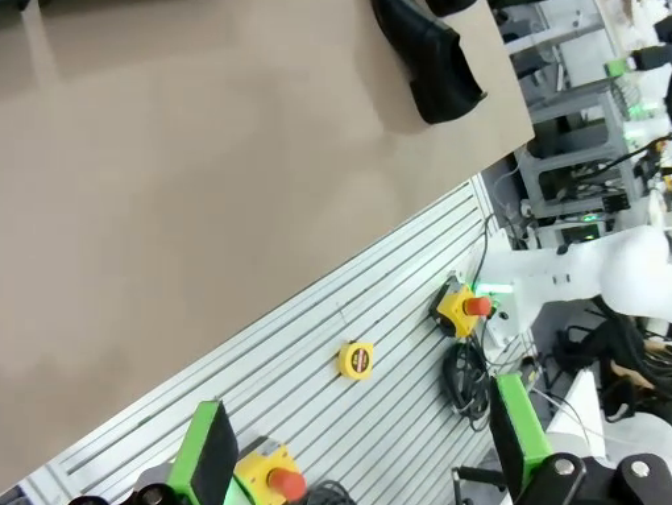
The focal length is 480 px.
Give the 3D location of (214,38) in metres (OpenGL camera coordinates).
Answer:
(-0.139, 0.241, -0.495)

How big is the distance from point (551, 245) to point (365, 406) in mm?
2527

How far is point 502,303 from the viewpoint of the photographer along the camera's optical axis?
0.97 meters

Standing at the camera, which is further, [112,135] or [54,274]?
[112,135]

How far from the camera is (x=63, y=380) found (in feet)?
1.19

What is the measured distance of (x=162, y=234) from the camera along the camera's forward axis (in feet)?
1.45

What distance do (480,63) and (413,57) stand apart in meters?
0.27

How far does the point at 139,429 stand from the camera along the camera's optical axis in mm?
532

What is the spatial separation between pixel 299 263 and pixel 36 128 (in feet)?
1.04

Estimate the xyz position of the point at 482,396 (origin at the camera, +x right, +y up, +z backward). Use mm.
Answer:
(307, -300, -942)

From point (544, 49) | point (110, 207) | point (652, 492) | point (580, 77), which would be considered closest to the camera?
point (652, 492)

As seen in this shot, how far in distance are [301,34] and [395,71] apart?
7.15 inches

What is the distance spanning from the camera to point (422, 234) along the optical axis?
0.92m

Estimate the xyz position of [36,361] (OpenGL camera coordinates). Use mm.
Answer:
(-258, -92, -349)

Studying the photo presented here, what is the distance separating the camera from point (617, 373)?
249.2cm

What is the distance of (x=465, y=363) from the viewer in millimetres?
929

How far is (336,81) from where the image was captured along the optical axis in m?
0.61

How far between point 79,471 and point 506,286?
2.747 ft

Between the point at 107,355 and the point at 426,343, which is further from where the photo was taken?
the point at 426,343

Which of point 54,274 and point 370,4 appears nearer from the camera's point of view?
point 54,274

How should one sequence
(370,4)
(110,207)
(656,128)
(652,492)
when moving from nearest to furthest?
(652,492) → (110,207) → (370,4) → (656,128)

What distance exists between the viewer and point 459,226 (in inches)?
39.17

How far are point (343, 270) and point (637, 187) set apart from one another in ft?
7.05
